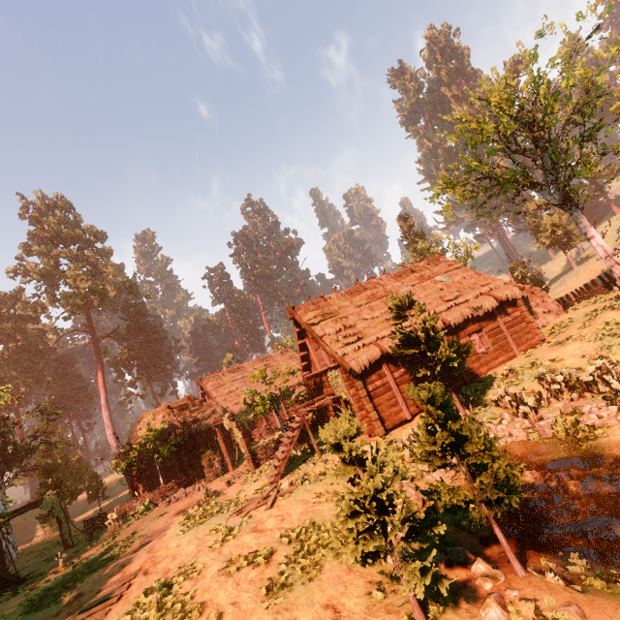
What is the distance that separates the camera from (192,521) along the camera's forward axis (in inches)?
532

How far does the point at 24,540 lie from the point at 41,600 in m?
30.7

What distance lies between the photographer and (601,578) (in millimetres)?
5234

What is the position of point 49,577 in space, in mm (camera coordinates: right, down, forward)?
(-12494, 12866, 14891)

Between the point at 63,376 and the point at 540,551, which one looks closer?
the point at 540,551

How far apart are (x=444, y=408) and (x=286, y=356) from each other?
33.5 meters

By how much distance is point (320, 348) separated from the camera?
1802 cm

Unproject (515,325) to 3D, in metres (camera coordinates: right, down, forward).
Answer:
(12.09, 0.94, 18.20)

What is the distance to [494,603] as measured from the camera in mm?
5004

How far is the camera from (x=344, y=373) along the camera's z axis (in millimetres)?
14820

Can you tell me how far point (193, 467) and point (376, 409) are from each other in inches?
584

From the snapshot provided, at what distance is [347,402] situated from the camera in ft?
53.6

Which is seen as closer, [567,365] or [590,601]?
[590,601]

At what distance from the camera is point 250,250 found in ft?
259

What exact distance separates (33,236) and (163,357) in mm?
29612

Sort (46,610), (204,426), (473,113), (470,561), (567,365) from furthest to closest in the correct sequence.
(473,113) > (204,426) > (567,365) > (46,610) > (470,561)

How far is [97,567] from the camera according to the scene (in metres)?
12.6

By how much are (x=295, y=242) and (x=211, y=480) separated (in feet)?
214

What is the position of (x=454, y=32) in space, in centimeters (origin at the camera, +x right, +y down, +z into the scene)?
(3381, -6480, 7238)

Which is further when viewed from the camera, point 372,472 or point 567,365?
point 567,365

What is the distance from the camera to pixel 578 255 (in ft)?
177

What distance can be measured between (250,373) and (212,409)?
8285mm

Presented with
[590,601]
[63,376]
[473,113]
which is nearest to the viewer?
[590,601]
